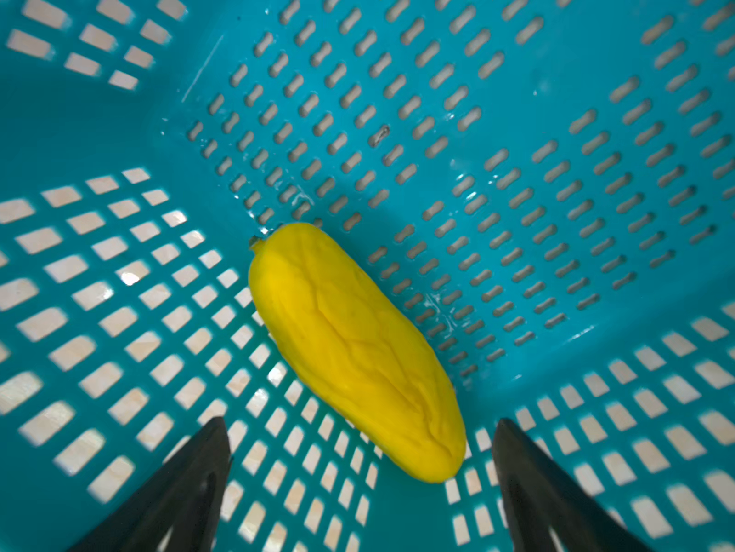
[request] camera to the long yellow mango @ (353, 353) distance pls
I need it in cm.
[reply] 10.5 centimeters
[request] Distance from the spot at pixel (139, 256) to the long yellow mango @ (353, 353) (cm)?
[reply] 8.6 centimeters
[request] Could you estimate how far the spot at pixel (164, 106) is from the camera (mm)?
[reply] 126 millimeters
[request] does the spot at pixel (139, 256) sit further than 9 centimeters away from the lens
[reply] yes
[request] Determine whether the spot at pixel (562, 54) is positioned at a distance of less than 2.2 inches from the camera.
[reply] no
